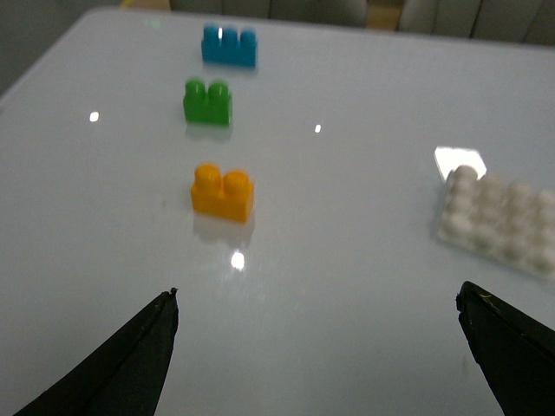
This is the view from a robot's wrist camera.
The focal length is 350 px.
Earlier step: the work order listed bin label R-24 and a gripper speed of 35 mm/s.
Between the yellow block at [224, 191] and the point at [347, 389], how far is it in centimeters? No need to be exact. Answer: around 22 centimetres
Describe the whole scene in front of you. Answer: You are looking across a shiny, pale tabletop with small blue, green and orange toy blocks on the left half. A whitish object with rows of bumps sits at the right edge. Your two black gripper fingers show at the bottom corners.
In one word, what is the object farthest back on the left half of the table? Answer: Block
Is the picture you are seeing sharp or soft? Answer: It is somewhat soft and blurry, especially toward the right side.
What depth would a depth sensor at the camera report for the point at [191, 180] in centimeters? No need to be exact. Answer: around 44 centimetres
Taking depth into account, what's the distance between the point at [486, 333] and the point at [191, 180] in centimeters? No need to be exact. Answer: around 40 centimetres
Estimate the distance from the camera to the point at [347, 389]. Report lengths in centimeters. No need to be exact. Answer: around 30 centimetres
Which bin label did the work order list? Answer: The work order listed bin label R-24.
